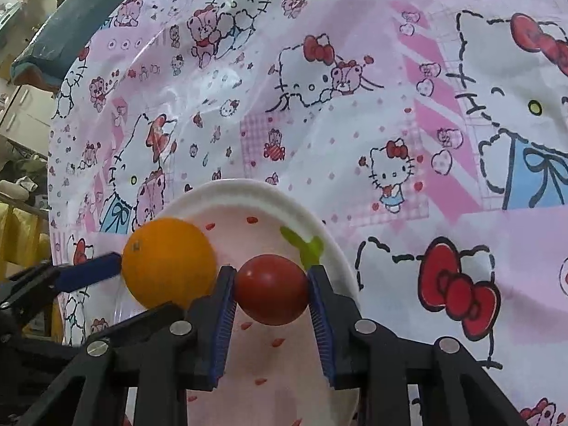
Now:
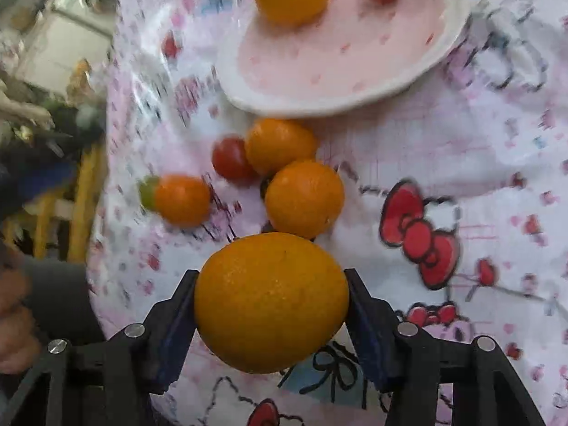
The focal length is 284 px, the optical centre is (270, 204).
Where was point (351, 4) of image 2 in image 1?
hidden
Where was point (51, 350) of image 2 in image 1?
on the gripper
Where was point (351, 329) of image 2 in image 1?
on the gripper
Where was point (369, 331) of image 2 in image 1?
on the gripper
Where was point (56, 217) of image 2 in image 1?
hidden
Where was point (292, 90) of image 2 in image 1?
hidden
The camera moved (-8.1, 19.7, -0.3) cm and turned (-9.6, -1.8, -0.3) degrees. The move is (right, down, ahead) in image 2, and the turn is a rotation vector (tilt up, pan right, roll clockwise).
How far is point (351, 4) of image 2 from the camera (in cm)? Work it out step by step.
Same point in image 1: hidden, so can't triangulate
Depth ≈ 18.4 cm
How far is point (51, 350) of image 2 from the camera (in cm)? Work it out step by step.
Same point in image 1: it moves with the camera, so can't triangulate
Depth ≈ 5.8 cm
